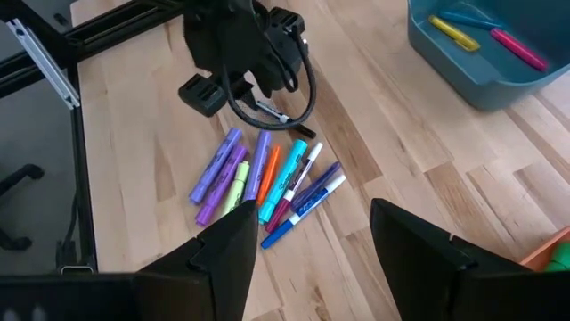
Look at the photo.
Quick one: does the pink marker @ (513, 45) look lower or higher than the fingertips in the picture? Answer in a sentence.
The pink marker @ (513, 45) is higher in the picture.
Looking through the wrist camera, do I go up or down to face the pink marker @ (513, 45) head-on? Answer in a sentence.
In my own camera frame, to point at the pink marker @ (513, 45) I have to go up.
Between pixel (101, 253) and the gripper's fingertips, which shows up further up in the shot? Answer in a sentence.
The gripper's fingertips are further up in the shot.
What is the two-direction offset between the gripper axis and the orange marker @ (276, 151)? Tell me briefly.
Shift 1.2 in to the left and 2.9 in down.
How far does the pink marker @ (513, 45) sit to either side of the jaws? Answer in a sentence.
To be in line with the pink marker @ (513, 45), the fingertips should slide 11.7 in to the right.
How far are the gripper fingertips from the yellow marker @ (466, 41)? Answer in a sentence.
The distance from the fingertips to the yellow marker @ (466, 41) is 17.0 in.
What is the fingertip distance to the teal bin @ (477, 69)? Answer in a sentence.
The gap from the gripper tips to the teal bin @ (477, 69) is around 16.3 in.
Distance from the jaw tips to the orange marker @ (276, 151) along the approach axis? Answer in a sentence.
The approach-axis offset between the TCP and the orange marker @ (276, 151) is 11.2 in.
